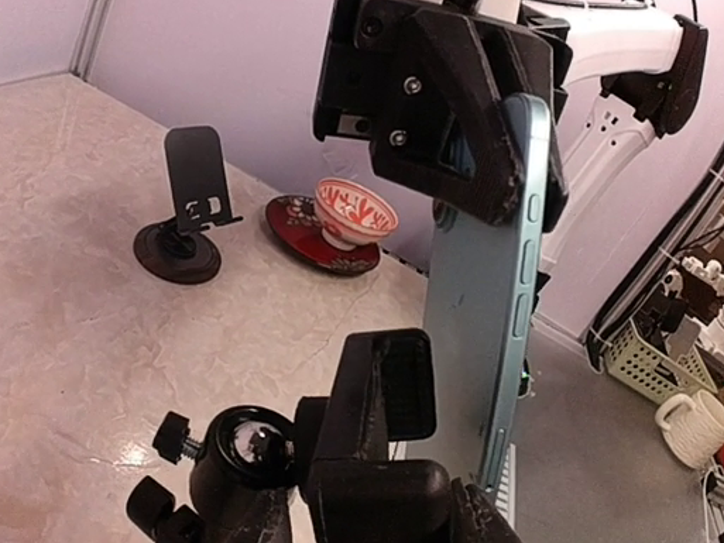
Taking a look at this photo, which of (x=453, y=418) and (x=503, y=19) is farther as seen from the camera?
(x=503, y=19)

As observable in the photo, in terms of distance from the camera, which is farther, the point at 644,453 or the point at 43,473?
the point at 644,453

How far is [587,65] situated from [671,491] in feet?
1.834

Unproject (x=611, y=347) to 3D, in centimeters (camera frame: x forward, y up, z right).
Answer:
(73.7, -12.5, 40.6)

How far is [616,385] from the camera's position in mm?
712

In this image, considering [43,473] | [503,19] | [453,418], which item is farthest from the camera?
[43,473]

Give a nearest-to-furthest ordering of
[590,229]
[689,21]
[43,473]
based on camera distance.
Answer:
[43,473] → [689,21] → [590,229]

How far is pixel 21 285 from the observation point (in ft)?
1.164

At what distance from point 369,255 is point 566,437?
337 mm

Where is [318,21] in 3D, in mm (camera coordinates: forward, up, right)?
(665, 364, -64)

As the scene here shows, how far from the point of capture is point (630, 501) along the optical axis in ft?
1.610

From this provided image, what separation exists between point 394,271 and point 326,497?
59.9cm

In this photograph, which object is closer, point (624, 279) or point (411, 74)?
point (411, 74)

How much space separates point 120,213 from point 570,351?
26.08 inches

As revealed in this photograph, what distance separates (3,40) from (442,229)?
29.74 inches

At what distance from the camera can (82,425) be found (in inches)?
11.66

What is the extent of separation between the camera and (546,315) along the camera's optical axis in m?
0.775

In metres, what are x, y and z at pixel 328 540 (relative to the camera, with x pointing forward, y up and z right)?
(0.081, -0.049, -0.006)

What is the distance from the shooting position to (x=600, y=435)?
1.898 feet

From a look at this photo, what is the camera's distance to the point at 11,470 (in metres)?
0.242

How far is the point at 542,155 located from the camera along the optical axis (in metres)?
0.122

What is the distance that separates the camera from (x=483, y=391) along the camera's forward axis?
13.3cm

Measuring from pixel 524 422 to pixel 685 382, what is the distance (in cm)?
37.4
